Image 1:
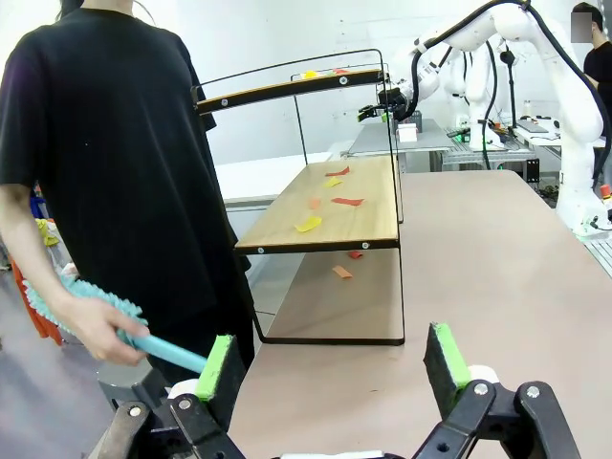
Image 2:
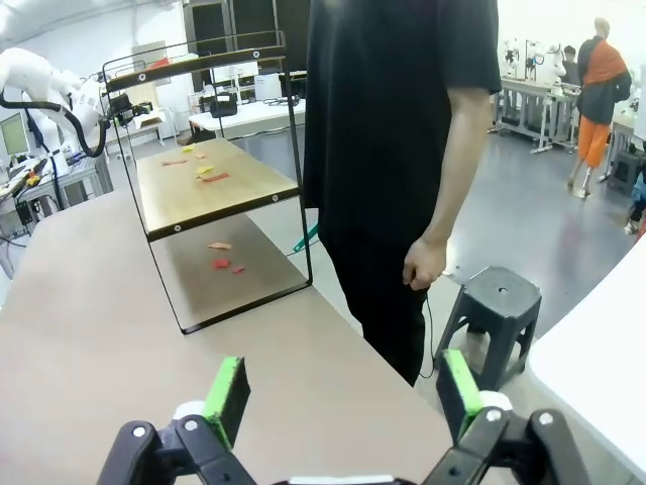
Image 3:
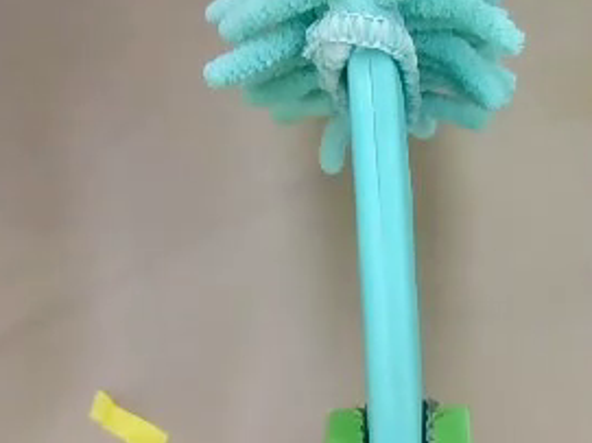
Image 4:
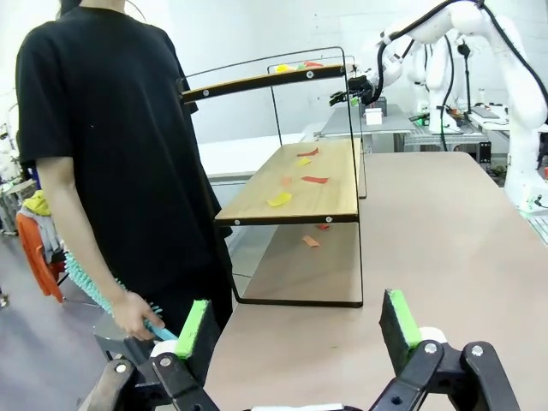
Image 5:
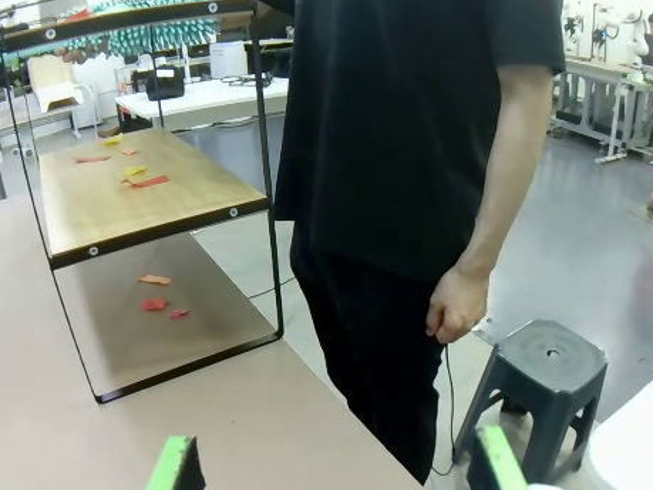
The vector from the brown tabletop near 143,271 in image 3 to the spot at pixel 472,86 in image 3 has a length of 0.31 metres.
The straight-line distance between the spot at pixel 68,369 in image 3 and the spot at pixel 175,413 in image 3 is 0.07 metres.
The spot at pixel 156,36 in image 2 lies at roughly 4.69 metres from the camera.
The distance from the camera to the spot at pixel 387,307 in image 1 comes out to 0.52 metres.
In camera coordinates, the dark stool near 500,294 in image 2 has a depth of 1.12 metres.
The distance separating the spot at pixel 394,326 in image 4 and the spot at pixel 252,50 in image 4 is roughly 3.44 metres.
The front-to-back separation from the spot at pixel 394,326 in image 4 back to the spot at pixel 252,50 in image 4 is 2.93 metres.
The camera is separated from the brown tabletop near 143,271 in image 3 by 0.45 metres.
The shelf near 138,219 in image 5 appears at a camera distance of 0.44 metres.
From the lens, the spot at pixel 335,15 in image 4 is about 2.72 metres away.
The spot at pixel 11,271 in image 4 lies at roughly 2.43 metres from the camera.
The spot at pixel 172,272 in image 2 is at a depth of 0.62 metres.
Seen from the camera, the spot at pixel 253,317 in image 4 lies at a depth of 0.47 metres.
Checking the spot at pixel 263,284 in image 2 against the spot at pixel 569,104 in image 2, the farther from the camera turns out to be the spot at pixel 569,104 in image 2.
